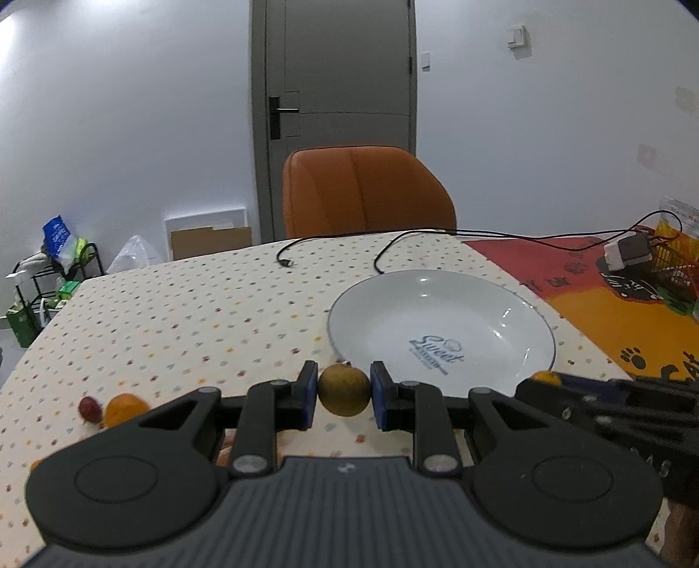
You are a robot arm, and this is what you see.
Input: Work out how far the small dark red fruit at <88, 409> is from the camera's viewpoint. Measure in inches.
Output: 7.6 in
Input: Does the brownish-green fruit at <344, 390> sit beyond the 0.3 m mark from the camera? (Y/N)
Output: N
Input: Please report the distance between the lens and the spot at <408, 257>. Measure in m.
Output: 0.490 m
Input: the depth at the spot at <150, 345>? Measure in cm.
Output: 30.3 cm
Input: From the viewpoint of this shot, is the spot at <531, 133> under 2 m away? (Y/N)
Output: Y
